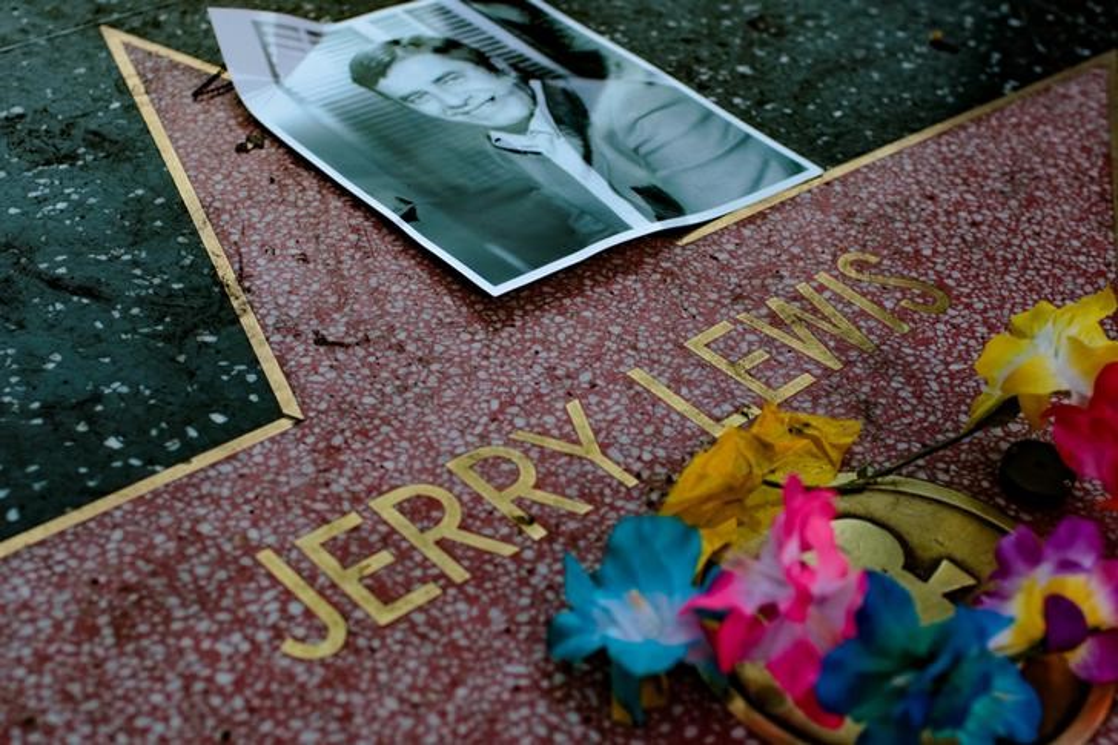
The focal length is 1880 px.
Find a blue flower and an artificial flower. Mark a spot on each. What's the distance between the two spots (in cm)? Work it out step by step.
Blue flower: at (633, 605), depth: about 75.7 cm
Artificial flower: at (790, 599), depth: about 72.7 cm
Difference across the image: about 6.0 cm
Depth difference = 75.7 - 72.7 = 3.0 cm
Distance = sqrt(difference across the image^2 + depth difference^2) = sqrt(6.0^2 + 3.0^2) = 6.7 cm
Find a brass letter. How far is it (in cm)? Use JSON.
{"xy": [438, 530], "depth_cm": 81.5}
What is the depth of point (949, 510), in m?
0.846
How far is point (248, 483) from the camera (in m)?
0.828
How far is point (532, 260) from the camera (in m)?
0.953
